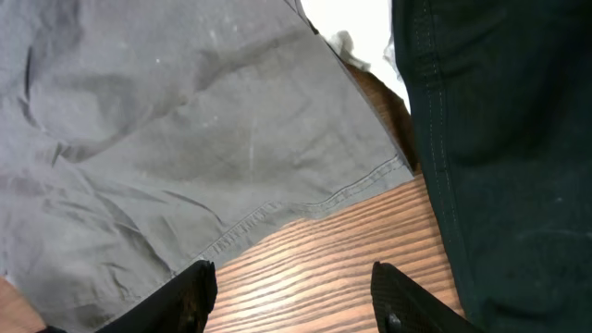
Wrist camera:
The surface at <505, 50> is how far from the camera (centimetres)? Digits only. 17.5
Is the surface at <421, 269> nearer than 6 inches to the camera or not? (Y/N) N.
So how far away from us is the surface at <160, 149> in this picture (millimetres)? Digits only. 268
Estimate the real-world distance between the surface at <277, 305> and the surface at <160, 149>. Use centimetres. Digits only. 18.1
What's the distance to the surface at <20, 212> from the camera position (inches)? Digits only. 13.5
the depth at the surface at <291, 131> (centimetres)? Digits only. 23.2
